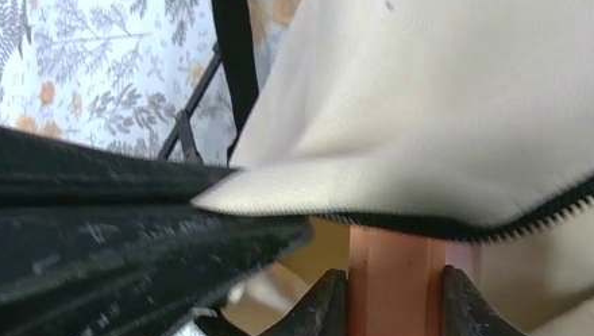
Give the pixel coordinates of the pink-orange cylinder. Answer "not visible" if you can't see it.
<396, 298>
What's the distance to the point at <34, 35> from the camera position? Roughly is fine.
551 mm
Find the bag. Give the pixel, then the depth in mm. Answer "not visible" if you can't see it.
<575, 42>, 112 mm
